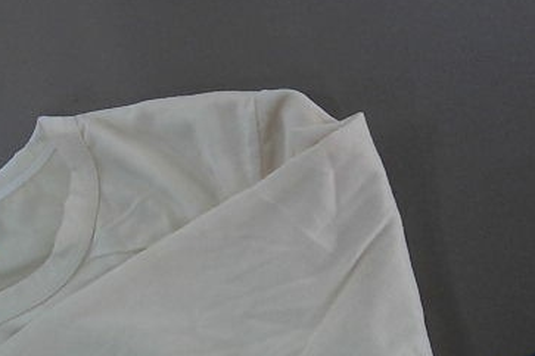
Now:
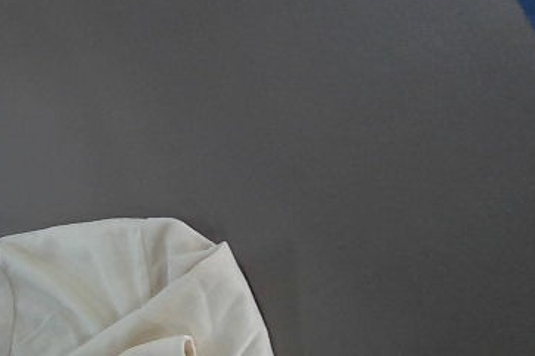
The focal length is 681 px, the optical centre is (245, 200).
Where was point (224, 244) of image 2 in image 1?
[360, 115]
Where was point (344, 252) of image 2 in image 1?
[499, 130]
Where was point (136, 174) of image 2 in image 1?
[247, 42]
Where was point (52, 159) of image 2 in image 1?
[148, 26]
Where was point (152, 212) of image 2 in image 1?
[266, 85]
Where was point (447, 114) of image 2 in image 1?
out of view
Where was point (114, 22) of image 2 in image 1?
out of view
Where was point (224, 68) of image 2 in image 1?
out of view
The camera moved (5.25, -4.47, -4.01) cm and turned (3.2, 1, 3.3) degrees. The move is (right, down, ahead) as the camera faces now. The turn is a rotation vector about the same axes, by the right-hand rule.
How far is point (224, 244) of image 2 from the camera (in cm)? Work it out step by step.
In image 1: (360, 115)
Lens distortion: small
Without the rotation = (360, 115) rotated by (-3.2, -1, -3.3) degrees = (343, 147)
Parallax in x = 343 - 224 = 119 px
Pixels from centre = 343 - 245 = 98 px
Depth = (focal length * move right - pixels from centre * move ahead) / parallax = (681 * 5.25 - 98 * (-4.01)) / 119 = (3575.25 - (-392.98)) / 119 = 3968.23 / 119 = 33.3 cm
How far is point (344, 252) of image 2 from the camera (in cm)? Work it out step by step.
In image 1: (499, 130)
Lens distortion: small
Without the rotation = (499, 130) rotated by (-3.2, -1, -3.3) degrees = (481, 155)
Parallax in x = 481 - 344 = 137 px
Pixels from centre = 481 - 245 = 236 px
Depth = (focal length * move right - pixels from centre * move ahead) / parallax = (681 * 5.25 - 236 * (-4.01)) / 137 = (3575.25 - (-946.36)) / 137 = 4521.61 / 137 = 33.0 cm
